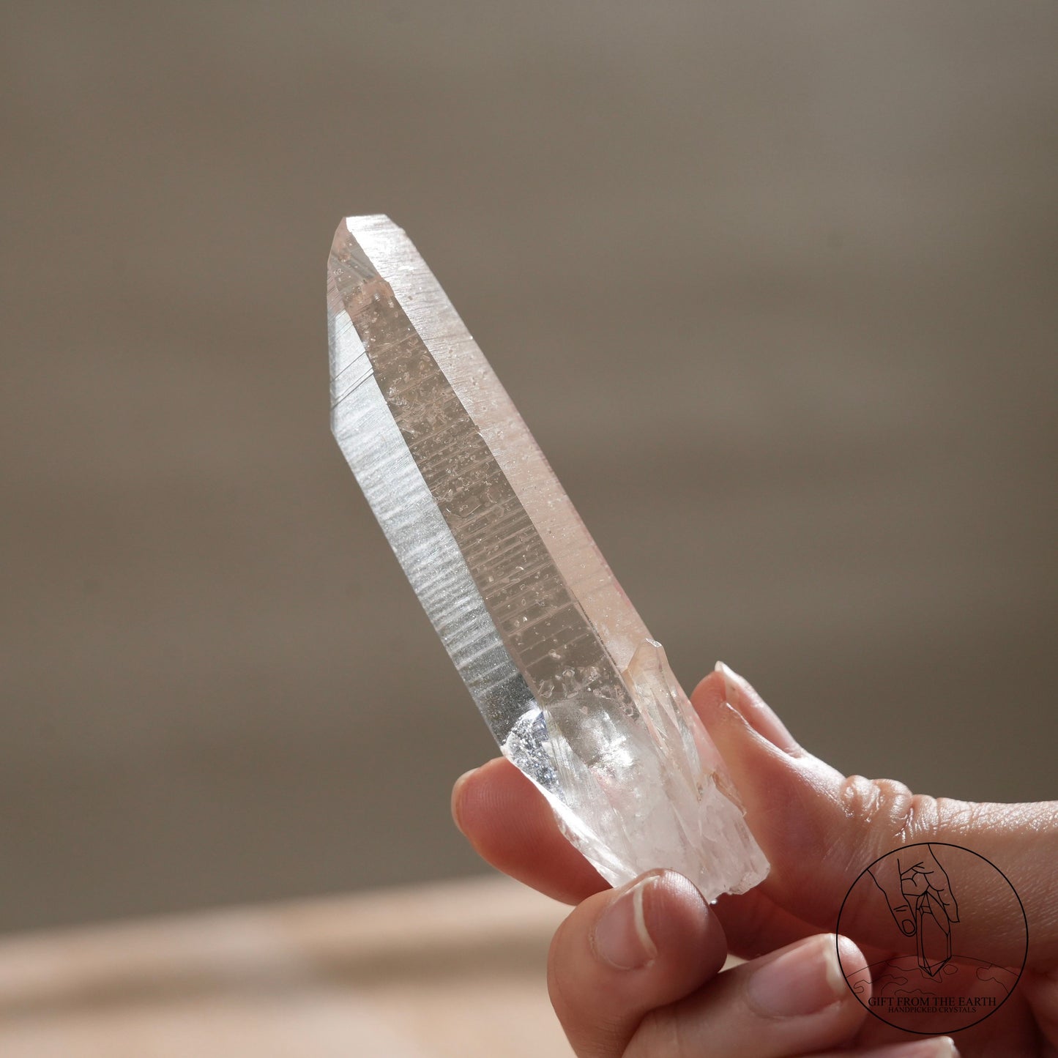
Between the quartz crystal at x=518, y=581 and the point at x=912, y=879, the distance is 0.07 m.
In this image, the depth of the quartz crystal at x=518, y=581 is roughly 0.21 m.
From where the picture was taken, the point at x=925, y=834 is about 0.22 m away.
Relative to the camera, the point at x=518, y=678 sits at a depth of 0.21 m.
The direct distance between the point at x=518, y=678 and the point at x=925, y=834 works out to 0.06 m.
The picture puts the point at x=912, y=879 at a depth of 0.22 m.
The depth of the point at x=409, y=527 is 0.21 m.
